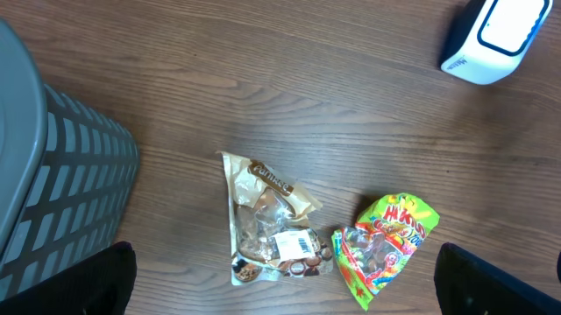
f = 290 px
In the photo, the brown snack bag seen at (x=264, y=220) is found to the left of the gripper.
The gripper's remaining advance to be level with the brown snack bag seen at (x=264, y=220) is 9.6 inches.
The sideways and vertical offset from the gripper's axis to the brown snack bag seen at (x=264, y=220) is 1.0 inches to the left and 7.0 inches down.
